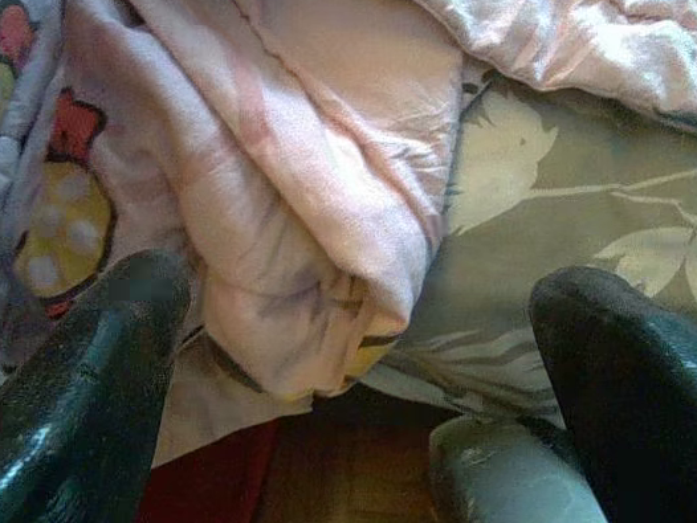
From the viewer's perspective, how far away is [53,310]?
208 mm

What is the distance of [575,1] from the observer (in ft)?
0.785

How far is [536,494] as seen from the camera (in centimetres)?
23.3

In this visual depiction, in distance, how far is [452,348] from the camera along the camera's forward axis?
29.5cm

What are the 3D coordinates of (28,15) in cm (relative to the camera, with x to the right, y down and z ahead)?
(-15.5, -12.0, 24.5)

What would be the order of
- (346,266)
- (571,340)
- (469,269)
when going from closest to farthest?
(571,340) → (346,266) → (469,269)

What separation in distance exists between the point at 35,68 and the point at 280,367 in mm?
190

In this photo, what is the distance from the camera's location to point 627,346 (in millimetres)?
74

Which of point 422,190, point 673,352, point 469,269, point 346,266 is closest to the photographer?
point 673,352

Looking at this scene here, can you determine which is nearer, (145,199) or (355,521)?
(145,199)

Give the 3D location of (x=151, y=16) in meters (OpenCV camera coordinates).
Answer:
(-0.077, -0.095, 0.199)

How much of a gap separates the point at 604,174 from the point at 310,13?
0.151 m

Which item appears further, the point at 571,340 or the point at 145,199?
the point at 145,199

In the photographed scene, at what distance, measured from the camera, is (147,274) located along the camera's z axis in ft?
0.285

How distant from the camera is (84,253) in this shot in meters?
0.205

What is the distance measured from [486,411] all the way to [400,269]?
21.3 centimetres

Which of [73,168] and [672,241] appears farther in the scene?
[672,241]

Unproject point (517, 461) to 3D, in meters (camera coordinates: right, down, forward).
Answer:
(0.082, 0.098, 0.261)

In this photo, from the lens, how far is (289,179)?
189 millimetres

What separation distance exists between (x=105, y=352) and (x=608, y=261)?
24.3 centimetres

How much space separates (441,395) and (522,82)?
0.207 m

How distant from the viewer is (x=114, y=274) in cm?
8.7
